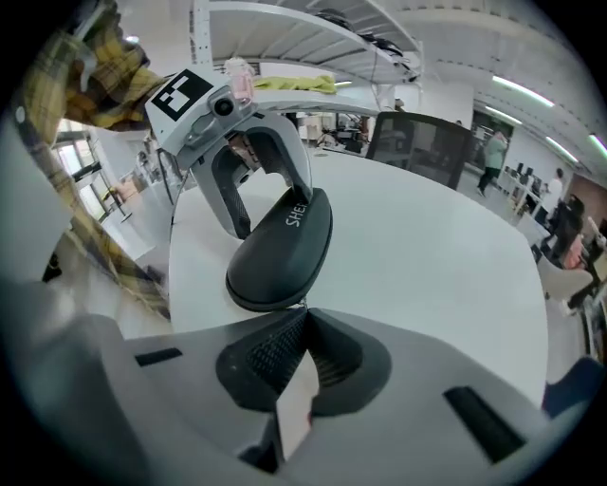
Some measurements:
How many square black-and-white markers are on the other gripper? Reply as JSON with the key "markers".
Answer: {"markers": 1}
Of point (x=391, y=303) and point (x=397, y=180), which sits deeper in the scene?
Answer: Point (x=397, y=180)
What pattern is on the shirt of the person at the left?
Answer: The shirt has a yellow and dark plaid pattern.
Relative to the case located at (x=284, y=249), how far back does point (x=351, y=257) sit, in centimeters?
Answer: 5cm
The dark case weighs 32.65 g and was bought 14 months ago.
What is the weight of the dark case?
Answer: 32.65 g
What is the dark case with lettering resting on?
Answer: A white tabletop
